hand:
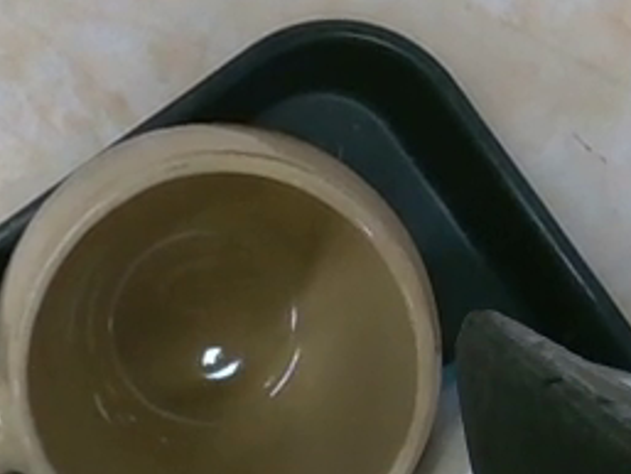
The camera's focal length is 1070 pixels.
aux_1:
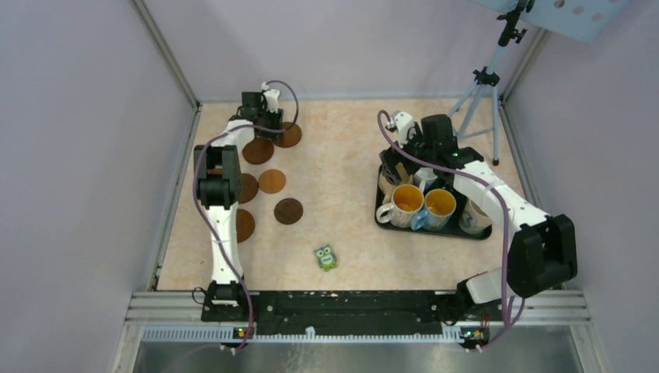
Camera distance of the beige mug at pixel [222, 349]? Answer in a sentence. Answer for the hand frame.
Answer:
Along the camera's viewing axis, the beige mug at pixel [222, 349] is 29.1 cm out.
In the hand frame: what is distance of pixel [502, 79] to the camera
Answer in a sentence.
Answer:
In camera coordinates, pixel [502, 79] has a depth of 31.2 cm.
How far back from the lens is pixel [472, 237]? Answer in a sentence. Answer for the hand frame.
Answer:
Measured from the camera, pixel [472, 237] is 30.8 cm away.
